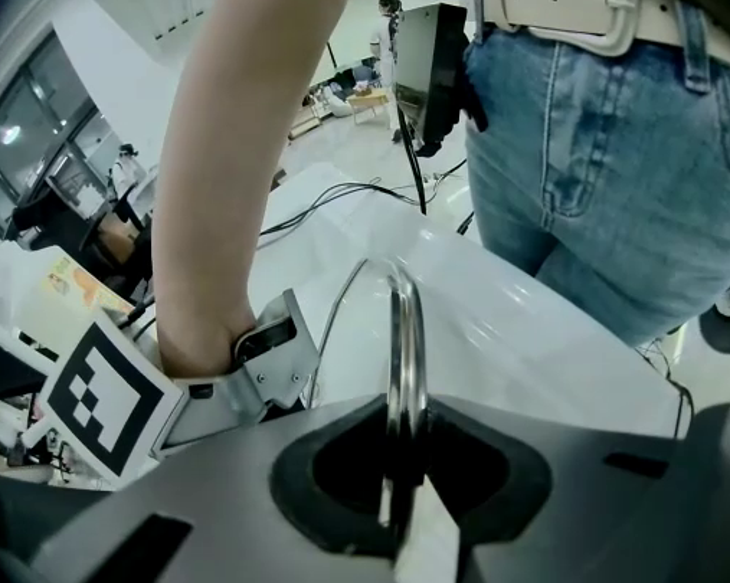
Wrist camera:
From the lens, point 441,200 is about 50.7 inches away.
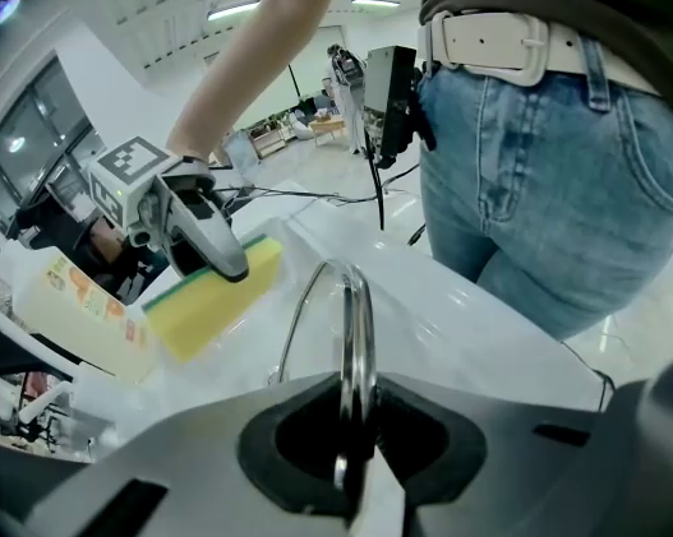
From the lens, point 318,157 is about 94.0 inches away.
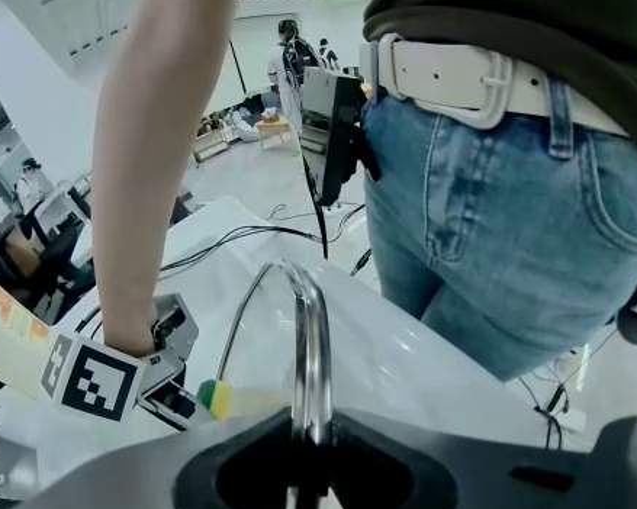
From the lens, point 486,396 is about 5.6 inches away.
